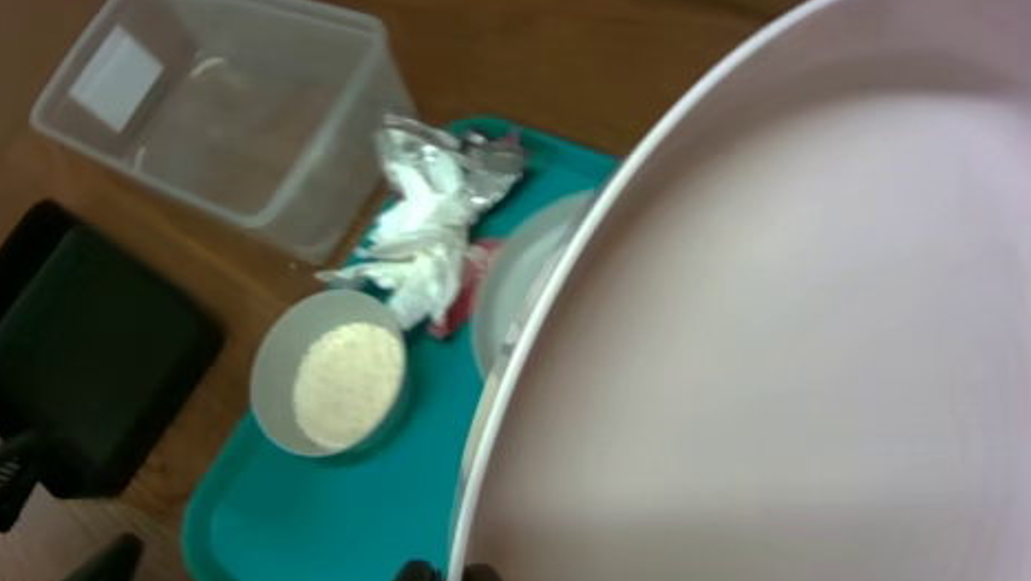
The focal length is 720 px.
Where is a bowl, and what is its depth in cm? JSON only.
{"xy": [336, 308], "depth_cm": 52.7}
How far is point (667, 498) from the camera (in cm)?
11.7
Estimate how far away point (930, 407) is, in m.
0.137
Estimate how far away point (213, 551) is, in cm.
53.0
